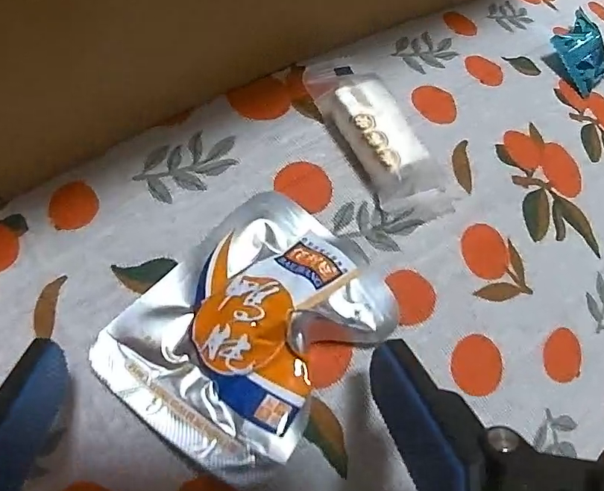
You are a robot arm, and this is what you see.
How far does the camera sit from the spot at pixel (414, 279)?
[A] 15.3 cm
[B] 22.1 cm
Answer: A
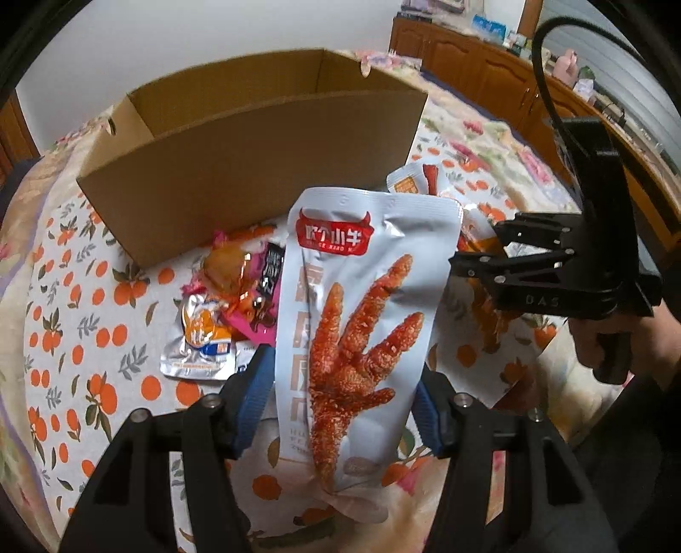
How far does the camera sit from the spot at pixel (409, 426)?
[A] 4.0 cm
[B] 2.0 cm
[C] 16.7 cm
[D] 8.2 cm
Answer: C
